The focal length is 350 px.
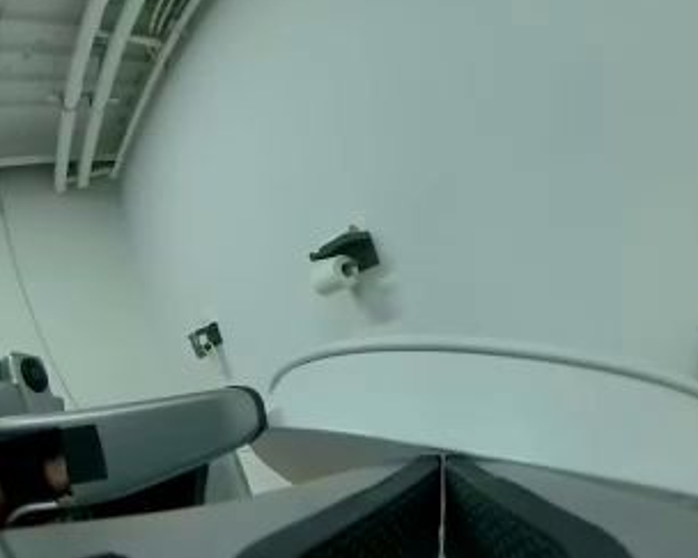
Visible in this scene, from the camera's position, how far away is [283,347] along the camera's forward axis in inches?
53.25

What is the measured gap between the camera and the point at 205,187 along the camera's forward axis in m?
1.564

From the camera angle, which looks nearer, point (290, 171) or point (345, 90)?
point (345, 90)

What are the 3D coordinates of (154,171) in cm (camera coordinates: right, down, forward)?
(-117.4, -62.8, 201.0)

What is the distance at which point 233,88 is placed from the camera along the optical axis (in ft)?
4.300

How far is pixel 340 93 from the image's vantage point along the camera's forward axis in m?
0.933

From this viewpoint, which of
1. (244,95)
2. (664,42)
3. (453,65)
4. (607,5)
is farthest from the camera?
(244,95)

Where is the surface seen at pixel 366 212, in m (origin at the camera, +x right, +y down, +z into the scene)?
(0.044, -0.181, 0.943)

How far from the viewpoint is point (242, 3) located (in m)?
1.220

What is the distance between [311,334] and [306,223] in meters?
0.374

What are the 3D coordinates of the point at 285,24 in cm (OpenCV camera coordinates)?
(-25.3, -85.0, 105.4)

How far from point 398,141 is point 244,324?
1047 mm

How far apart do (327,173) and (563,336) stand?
0.779 metres

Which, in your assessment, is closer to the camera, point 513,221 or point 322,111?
point 513,221

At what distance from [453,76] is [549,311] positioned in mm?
572

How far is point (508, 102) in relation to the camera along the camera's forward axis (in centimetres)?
62.6

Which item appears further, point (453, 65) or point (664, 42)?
point (453, 65)

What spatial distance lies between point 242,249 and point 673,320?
1.414 metres

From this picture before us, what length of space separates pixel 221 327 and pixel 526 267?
1447 mm

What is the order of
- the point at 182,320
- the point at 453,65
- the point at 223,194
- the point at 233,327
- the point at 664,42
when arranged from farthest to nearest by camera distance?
the point at 182,320
the point at 233,327
the point at 223,194
the point at 453,65
the point at 664,42

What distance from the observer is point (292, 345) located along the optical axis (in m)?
1.307

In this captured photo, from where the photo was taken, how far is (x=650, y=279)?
0.489m

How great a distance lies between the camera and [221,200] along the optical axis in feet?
4.835
